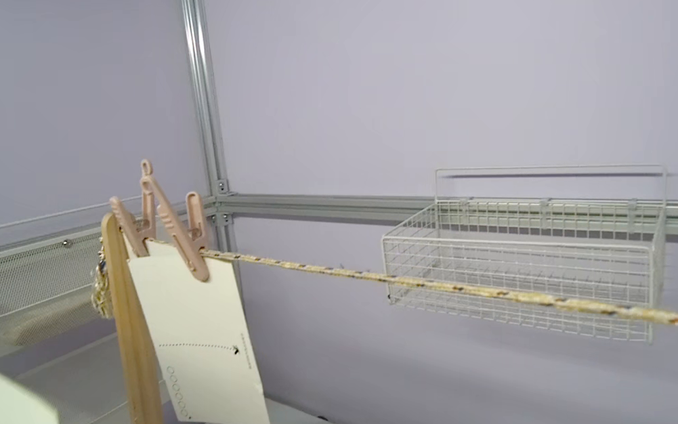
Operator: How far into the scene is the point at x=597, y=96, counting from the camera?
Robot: Roughly 20.6 in
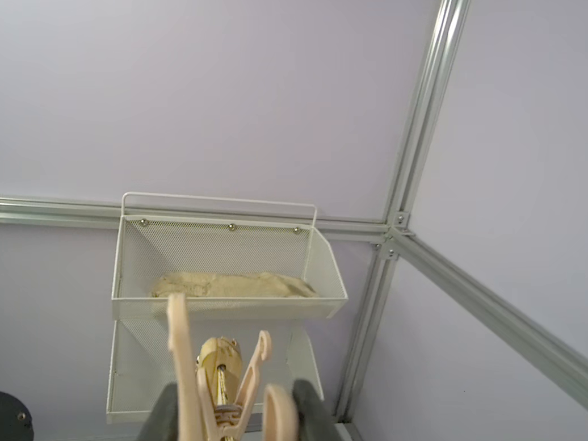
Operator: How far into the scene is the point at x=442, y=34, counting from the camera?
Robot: Roughly 25.4 in
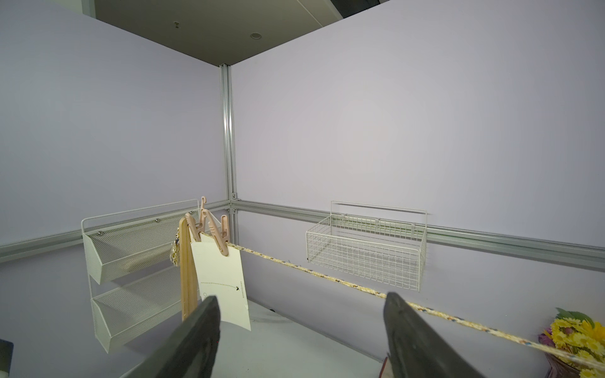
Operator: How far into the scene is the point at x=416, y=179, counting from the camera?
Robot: Roughly 21.6 in
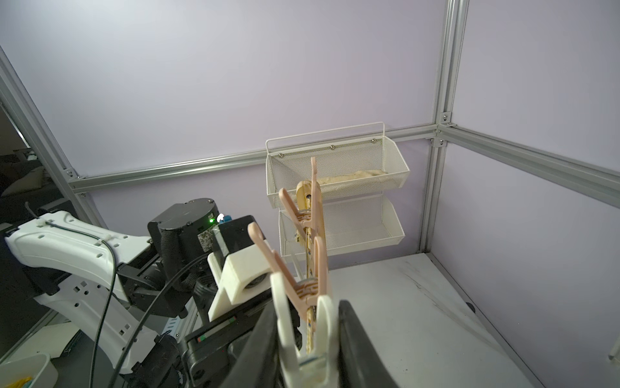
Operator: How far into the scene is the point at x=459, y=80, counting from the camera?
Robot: Roughly 21.4 in
